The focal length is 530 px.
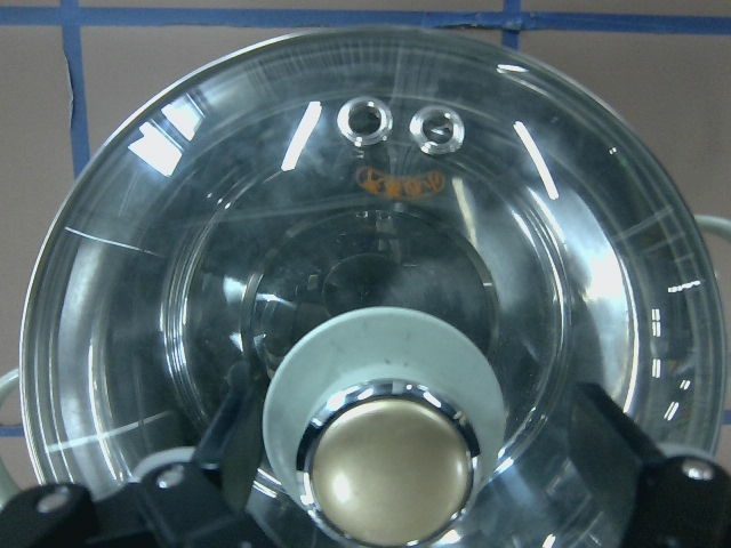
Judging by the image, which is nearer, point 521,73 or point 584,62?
point 521,73

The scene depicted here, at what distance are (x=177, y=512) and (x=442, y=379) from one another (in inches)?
2.61

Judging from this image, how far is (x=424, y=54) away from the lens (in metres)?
0.16

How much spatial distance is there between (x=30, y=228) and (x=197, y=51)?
138mm

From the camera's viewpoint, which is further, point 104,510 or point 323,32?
point 323,32

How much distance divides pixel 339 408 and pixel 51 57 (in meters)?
0.28

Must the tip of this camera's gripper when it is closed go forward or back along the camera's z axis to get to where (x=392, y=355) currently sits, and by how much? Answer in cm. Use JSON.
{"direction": "back", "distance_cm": 2.6}

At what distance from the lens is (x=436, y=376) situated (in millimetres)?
132

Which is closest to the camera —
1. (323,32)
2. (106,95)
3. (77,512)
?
(77,512)

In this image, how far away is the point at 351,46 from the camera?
161 mm

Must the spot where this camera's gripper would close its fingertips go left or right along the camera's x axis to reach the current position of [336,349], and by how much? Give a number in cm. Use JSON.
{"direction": "left", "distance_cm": 2.1}

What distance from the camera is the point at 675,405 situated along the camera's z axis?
181 mm

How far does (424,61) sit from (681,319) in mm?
118

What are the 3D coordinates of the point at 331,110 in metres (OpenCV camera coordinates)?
(-0.014, -0.052, 0.171)

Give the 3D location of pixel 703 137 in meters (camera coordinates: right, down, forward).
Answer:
(0.189, -0.078, 0.307)

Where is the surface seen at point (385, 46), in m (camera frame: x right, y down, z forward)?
(0.003, -0.068, 0.161)

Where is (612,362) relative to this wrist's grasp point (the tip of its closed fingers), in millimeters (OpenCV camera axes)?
(71, -7, 27)

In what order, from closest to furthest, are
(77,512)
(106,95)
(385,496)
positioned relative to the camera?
(77,512) < (385,496) < (106,95)

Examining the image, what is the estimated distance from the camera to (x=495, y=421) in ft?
0.47

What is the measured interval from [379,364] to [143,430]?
0.10 meters

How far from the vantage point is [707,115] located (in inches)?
12.02

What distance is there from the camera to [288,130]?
0.17m

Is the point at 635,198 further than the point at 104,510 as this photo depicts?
Yes

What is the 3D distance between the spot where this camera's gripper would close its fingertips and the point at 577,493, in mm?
81

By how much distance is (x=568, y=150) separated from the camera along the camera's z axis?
0.17m

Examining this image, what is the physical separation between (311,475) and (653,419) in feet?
0.42

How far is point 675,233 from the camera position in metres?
0.17
